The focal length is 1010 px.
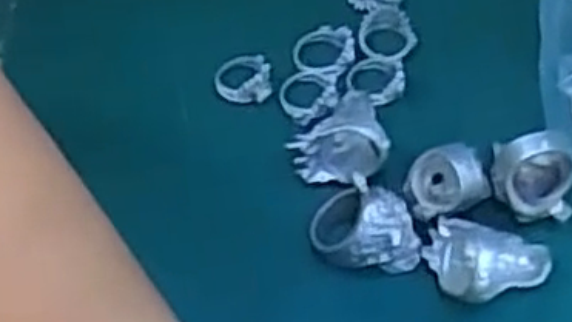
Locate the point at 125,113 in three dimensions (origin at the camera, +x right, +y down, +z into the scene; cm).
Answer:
(-6.0, -1.8, 38.0)

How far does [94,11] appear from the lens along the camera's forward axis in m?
0.417

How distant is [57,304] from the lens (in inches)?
9.91

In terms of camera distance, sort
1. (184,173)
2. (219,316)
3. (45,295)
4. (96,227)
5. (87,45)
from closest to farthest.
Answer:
(45,295) → (96,227) → (219,316) → (184,173) → (87,45)

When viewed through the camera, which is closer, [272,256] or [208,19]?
[272,256]

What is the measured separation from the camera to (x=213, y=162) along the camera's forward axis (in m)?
0.368

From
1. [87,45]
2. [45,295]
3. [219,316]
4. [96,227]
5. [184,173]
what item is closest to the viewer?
[45,295]

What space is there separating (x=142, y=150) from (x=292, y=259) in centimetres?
7.0

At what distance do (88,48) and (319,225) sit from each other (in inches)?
4.95

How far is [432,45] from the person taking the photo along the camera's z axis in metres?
0.409

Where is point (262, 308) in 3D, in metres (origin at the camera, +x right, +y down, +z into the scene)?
(-0.008, 0.049, 0.332)

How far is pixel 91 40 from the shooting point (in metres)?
0.408

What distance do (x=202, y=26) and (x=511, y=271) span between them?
0.157m

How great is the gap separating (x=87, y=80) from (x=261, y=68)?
2.66 inches

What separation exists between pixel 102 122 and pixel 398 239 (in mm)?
122

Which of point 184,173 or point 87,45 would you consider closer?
point 184,173

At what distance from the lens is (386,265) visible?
1.119 feet

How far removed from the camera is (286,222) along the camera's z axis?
1.159 feet

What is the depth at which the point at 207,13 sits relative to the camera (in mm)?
410

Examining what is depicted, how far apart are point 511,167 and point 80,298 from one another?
0.157 m

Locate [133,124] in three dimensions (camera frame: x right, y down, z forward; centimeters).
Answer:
(-5.6, -1.4, 37.5)

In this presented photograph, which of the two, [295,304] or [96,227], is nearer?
[96,227]

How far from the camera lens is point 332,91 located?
382 millimetres
